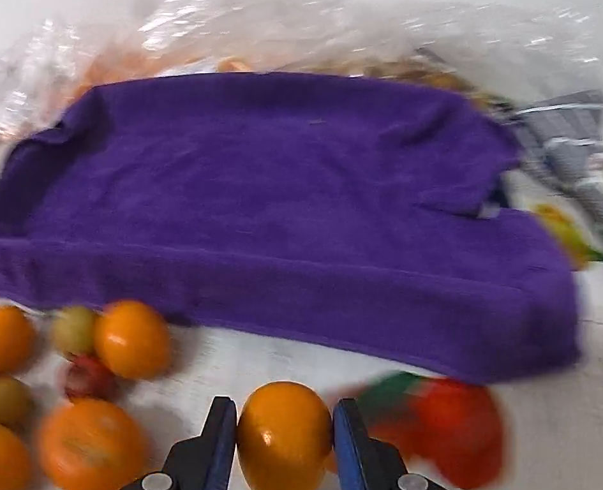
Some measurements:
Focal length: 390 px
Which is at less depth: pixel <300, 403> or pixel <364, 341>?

Pixel <300, 403>

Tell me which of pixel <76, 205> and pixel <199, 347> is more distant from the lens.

Pixel <76, 205>

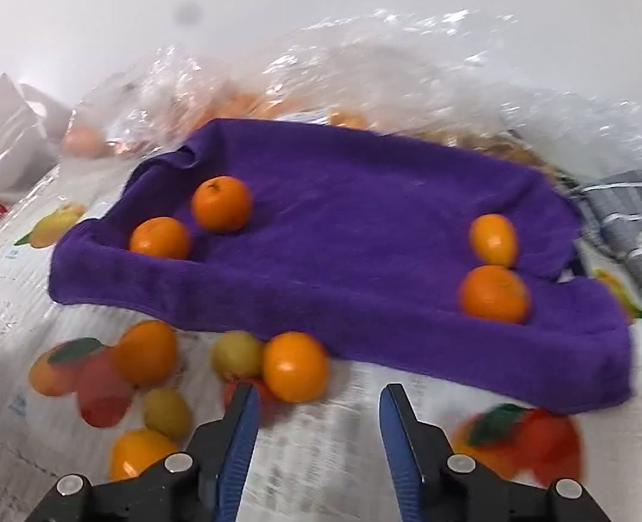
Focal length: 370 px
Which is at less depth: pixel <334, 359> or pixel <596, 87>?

Pixel <334, 359>

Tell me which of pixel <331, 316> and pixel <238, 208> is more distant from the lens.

Pixel <238, 208>

